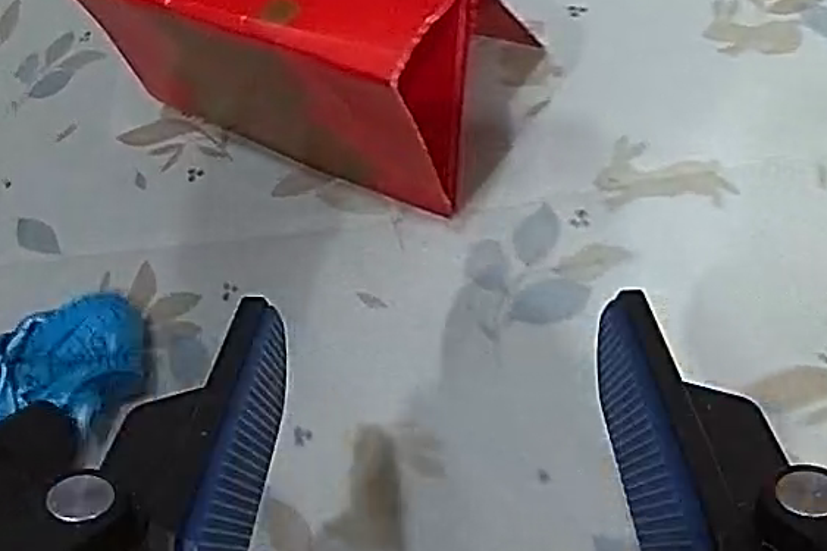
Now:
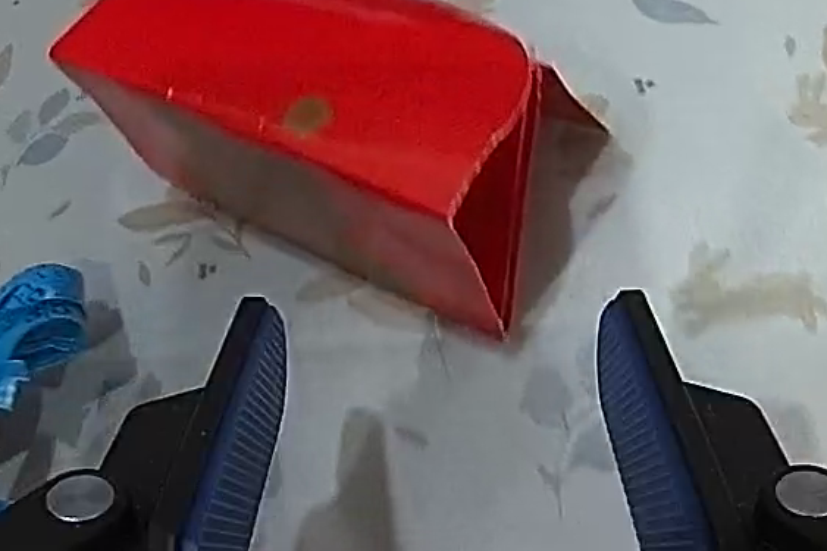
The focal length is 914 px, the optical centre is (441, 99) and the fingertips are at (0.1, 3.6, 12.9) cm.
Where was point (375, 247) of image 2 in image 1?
[340, 144]
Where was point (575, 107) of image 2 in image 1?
[515, 26]
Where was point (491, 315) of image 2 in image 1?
[440, 197]
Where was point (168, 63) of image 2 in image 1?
out of view
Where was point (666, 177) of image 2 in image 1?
[593, 84]
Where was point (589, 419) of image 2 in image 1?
[524, 285]
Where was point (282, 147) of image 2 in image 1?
[258, 38]
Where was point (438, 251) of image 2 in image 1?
[387, 122]
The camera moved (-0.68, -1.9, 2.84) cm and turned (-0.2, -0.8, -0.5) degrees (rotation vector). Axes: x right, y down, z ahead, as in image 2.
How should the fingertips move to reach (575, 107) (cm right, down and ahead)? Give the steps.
Match in image 1: (515, 26)
Lens distortion: small
Without the rotation = (515, 26) rotated by (0.2, 0.8, 0.5) degrees = (529, 23)
Shift in y = 23 - 107 = -84 px
Pixels from centre = 23 - 99 = -76 px
Depth = (focal length * move down - pixels from centre * move ahead) / shift = (914 * (-1.9) - (-76) * 2.84) / (-84) = (-1736.6 - (-215.84)) / (-84) = -1520.76 / (-84) = 18.1 cm
Right of the camera = (x - centre x) * depth / focal length = (575 - 441) * 18.1 / 914 = 2.7 cm
Down from the camera = (y - centre y) * depth / focal length = (107 - 99) * 18.1 / 914 = 0.2 cm
From the fingertips = (right, down, depth) - fingertips = (2.7, 0.2, 18.1) - (0.1, 3.6, 12.9) = (2.6, -3.4, 5.2) cm
Between the fingers? no
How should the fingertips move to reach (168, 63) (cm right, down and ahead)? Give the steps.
Match in image 1: out of view, so can't triangulate
Depth ≈ 14.8 cm
Right of the camera ≈ -4.6 cm
Down from the camera ≈ -0.6 cm
From the fingertips = (right, down, depth) - fingertips = (-4.6, -0.6, 14.8) - (0.1, 3.6, 12.9) = (-4.7, -4.2, 1.9) cm
Between the fingers? no
